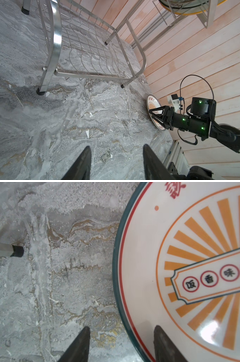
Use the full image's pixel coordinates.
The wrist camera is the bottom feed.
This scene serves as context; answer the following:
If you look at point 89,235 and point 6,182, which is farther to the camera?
point 6,182

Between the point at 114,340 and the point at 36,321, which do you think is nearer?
the point at 114,340

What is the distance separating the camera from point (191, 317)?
4.09 inches

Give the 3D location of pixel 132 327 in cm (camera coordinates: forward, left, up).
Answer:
(10.6, -1.1, -4.6)

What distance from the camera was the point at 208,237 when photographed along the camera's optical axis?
9.7 centimetres

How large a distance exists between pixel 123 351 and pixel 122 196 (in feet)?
0.51

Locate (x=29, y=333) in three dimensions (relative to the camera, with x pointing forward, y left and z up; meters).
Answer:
(0.181, 0.133, -0.085)

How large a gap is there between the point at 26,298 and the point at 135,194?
20.1 centimetres

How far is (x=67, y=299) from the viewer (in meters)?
0.16

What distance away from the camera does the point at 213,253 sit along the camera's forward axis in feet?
0.32

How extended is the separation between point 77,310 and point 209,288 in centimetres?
14.3

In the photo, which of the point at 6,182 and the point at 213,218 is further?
the point at 6,182

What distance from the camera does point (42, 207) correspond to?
6.56 inches

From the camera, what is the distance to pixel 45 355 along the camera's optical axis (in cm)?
17.1

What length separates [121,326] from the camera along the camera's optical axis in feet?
0.43

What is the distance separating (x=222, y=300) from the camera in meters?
0.10

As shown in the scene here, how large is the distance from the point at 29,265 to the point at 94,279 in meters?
0.11
